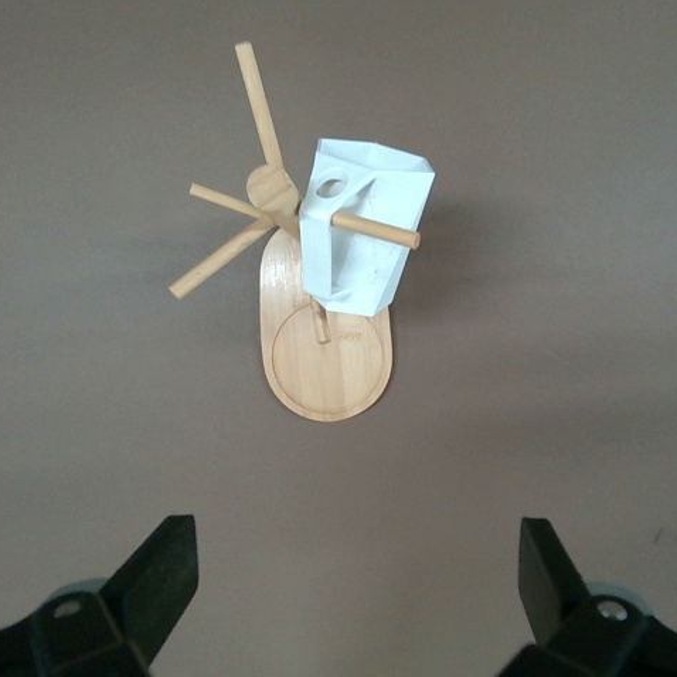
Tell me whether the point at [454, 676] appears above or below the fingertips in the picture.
In the picture, the point at [454, 676] is below the fingertips.
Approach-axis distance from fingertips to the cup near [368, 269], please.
Roughly 197 mm ahead of the tips.
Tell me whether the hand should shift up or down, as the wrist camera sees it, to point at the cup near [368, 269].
The answer is up.
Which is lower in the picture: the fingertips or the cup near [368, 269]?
The fingertips are lower in the picture.
